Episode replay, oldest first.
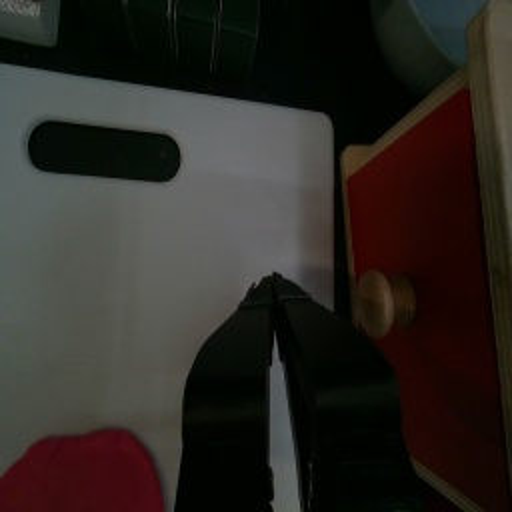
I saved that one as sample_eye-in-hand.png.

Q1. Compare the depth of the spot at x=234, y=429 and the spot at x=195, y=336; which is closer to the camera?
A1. The spot at x=234, y=429

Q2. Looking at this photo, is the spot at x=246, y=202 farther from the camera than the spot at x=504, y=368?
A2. Yes

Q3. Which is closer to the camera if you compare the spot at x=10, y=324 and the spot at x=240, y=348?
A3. The spot at x=240, y=348

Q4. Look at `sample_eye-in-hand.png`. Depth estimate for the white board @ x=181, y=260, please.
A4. Approx. 0.18 m

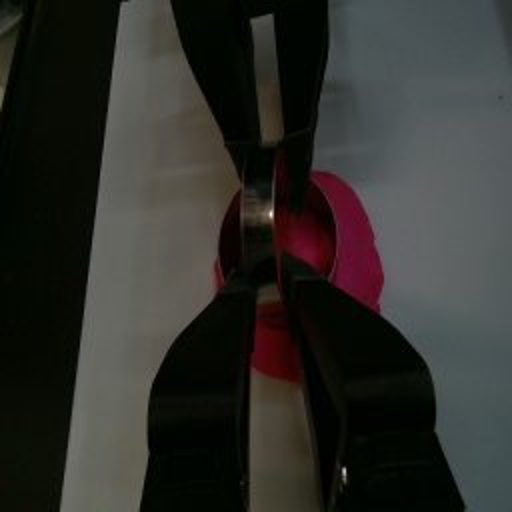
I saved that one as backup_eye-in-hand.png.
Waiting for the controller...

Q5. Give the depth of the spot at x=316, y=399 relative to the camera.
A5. Approx. 0.11 m

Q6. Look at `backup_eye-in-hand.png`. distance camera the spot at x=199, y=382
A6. Approx. 0.07 m

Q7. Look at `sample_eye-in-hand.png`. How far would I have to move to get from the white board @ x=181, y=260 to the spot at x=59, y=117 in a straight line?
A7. Approx. 0.09 m

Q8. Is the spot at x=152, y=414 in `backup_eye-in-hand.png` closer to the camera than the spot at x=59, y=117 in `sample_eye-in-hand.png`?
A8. Yes

